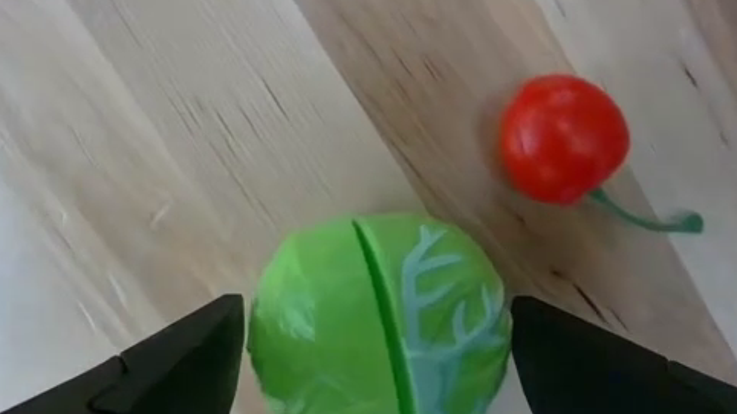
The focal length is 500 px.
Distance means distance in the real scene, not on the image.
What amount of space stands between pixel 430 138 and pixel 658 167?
0.164ft

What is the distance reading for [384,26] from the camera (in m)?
0.109

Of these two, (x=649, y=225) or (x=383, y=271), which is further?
(x=649, y=225)

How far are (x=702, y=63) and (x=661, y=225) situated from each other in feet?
0.114

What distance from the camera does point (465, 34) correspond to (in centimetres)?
10.9

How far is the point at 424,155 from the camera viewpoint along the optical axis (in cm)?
11.2

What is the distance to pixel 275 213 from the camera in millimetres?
114

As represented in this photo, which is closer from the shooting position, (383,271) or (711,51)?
(383,271)

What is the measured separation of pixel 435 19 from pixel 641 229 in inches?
2.57

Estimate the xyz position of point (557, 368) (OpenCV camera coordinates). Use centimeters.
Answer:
(3.4, 2.9, 8.9)

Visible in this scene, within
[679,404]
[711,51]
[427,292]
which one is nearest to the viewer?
[679,404]

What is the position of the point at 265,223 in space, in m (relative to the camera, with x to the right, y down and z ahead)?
(-0.024, 0.004, 0.114)

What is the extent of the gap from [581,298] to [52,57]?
0.437ft

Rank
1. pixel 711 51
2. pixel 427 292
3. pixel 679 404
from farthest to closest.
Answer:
pixel 711 51
pixel 427 292
pixel 679 404

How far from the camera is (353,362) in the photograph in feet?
0.274

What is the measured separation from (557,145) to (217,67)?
0.240 ft

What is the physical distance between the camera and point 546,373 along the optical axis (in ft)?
0.302

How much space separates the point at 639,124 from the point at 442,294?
61 millimetres

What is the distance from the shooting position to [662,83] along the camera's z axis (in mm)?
109

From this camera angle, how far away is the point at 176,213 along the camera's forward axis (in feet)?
0.376

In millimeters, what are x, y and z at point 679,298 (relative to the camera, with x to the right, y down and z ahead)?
(71, 21, 115)

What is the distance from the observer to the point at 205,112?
0.112 metres

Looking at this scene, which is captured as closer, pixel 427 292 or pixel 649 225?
pixel 427 292
